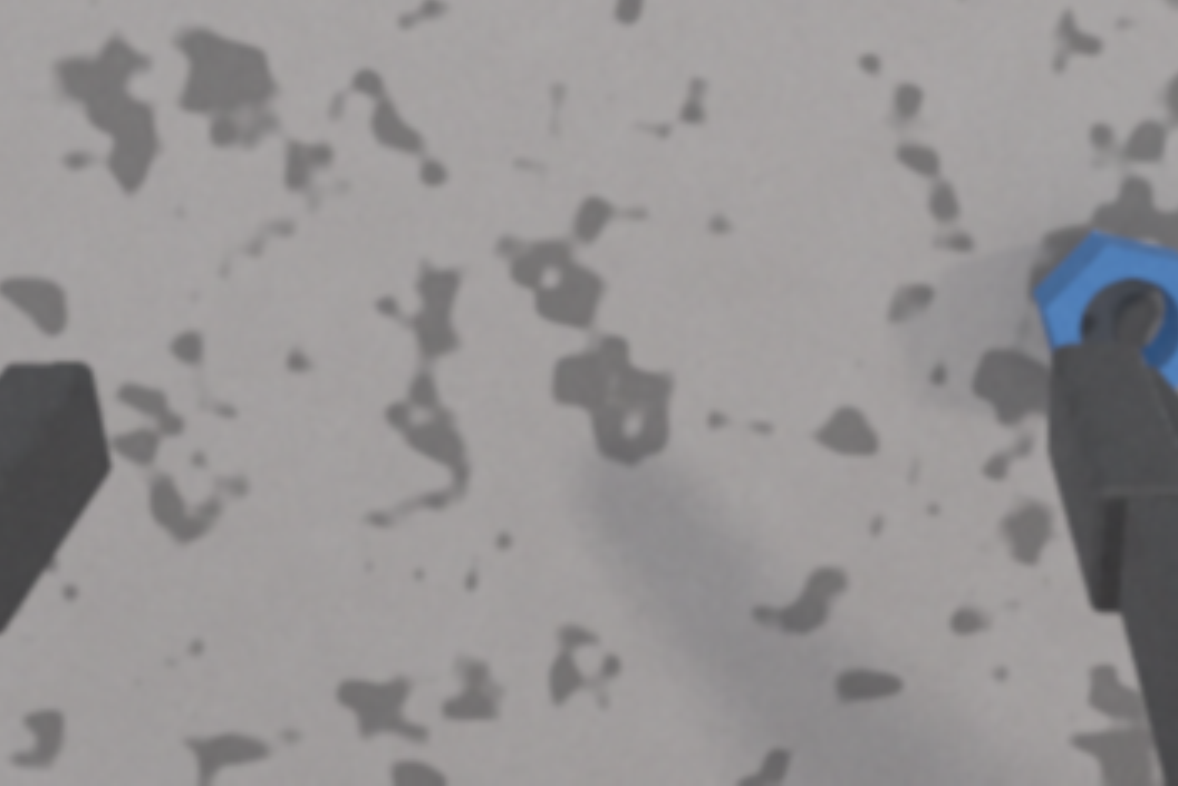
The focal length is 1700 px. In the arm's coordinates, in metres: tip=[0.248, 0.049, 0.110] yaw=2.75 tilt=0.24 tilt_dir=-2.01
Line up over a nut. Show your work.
Nut: at (1129, 259)
Where the gripper would land: (634, 255)
Offset right in the picture ≈ 0.051 m
Offset up in the picture ≈ 0.000 m
Picture right, in the arm's axes = (cos(yaw), sin(yaw)) = (cos(2.75), sin(2.75)) = (-0.924, 0.382)
Picture up, in the arm's axes = (-sin(yaw), cos(yaw)) = (-0.382, -0.924)
Move = offset right * picture right + offset up * picture up = 0.051 * (-0.924, 0.382) + 0.000 * (-0.382, -0.924) = (-0.047, 0.019) m
Target = tip + move = (0.248, 0.049) + (-0.047, 0.019) = (0.201, 0.068) m
Length of the move = sqrt((-0.047)^2 + 0.019^2) = 0.051 m
Already lined up (within 0.02 m)? 0.051 >= 0.02, so no
